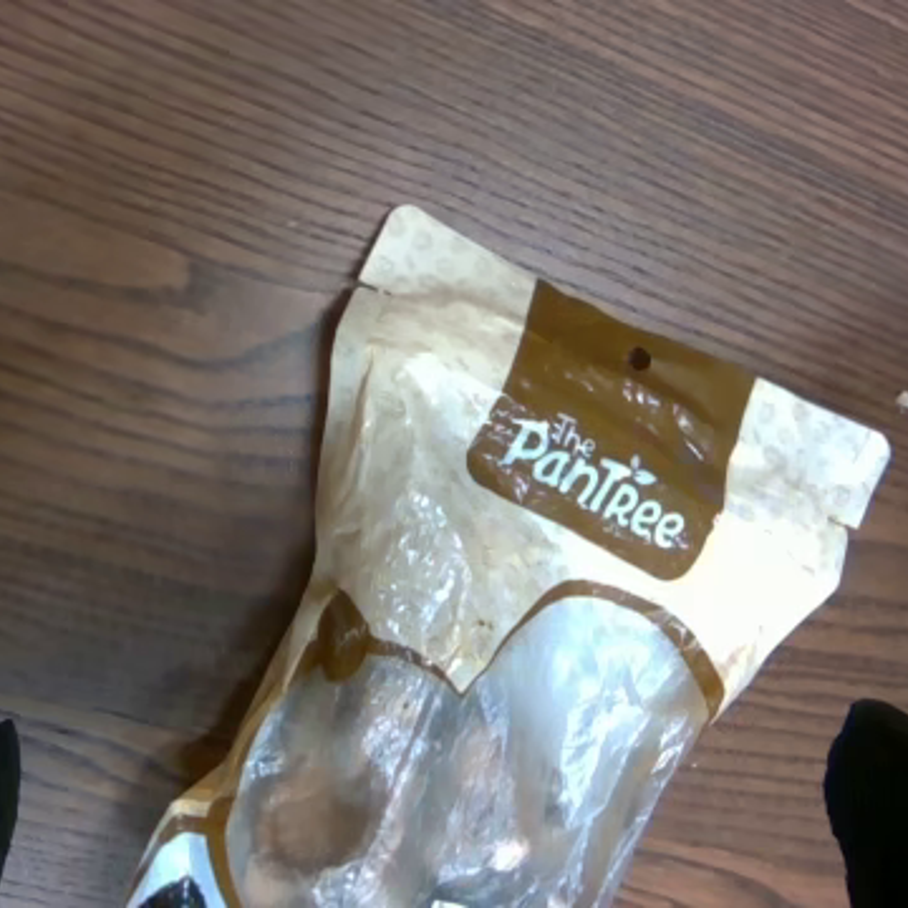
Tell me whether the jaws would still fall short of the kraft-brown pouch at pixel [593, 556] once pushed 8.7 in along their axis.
no
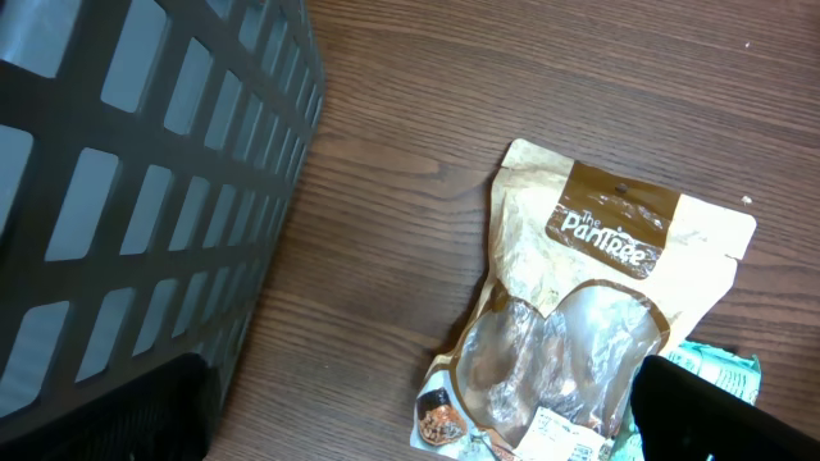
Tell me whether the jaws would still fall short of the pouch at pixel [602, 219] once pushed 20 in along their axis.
no
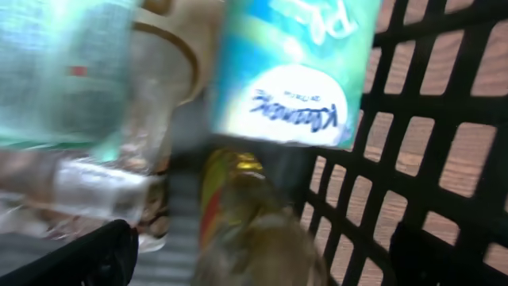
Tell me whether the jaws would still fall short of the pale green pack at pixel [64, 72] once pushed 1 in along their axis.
yes
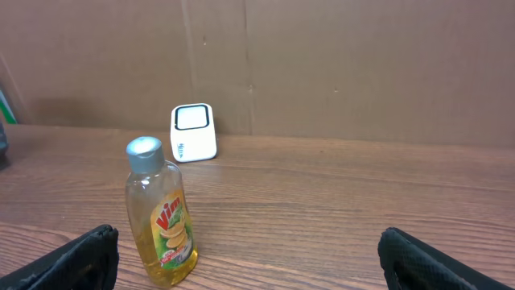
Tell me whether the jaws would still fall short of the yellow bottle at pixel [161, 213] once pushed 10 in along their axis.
no
